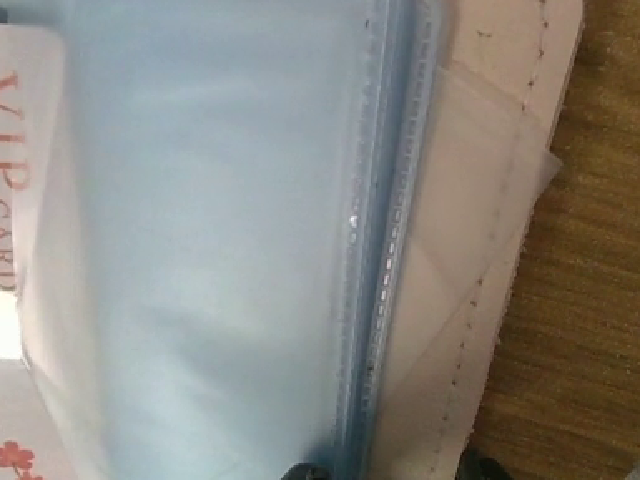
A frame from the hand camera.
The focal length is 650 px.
Estimate the distance between the camera and the point at <57, 176>. Give it in cm. Reply in plain English.

Its depth is about 9.6 cm.

The point at <328, 431> from the point at <423, 294>, distance? Give it in cm. Reply in plain English.

About 2.5 cm.

distance from camera to the point at <597, 211>? Give it in cm. Reply in plain English.

Looks like 7.7 cm.

Can you tell if the point at <434, 24> is closer to the camera than the point at <153, 371>?

Yes.

How much distance lies between the point at <153, 371> and the point at <57, 176>, point to point? Give it in cm. Reply in plain English.

About 3.1 cm.

How far is it from the point at <434, 24> over to the point at <597, 211>? Give it in cm. Reply in plain English.

Close to 3.0 cm.

What distance separates the point at <610, 120> from the camera? Give it in cm. Reply in plain English.

It's 7.4 cm away.

Estimate depth: the point at <328, 431>. Give it in cm. Reply in plain English.

Roughly 9.3 cm from the viewpoint.

